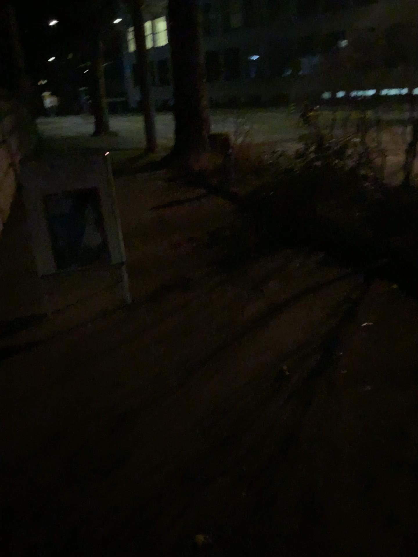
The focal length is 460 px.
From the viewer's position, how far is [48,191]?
3424 mm

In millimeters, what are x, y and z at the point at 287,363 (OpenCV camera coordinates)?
(458, 526, 2662)

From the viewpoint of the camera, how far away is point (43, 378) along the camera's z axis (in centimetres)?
271

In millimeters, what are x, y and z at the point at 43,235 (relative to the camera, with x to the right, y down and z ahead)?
(-1222, -278, 3422)

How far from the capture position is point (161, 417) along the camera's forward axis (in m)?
2.27

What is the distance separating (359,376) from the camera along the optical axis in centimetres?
247

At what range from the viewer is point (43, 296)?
3951 millimetres

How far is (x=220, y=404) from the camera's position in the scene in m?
2.34

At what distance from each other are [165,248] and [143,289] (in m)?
1.11

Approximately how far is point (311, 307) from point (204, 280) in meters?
1.06

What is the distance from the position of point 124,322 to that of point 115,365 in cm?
63

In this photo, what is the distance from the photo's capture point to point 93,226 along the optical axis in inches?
139

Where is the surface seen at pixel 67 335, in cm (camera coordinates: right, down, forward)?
(-99, 44, 324)

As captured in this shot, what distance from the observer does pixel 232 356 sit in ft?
9.12

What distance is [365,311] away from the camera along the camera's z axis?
3.24m
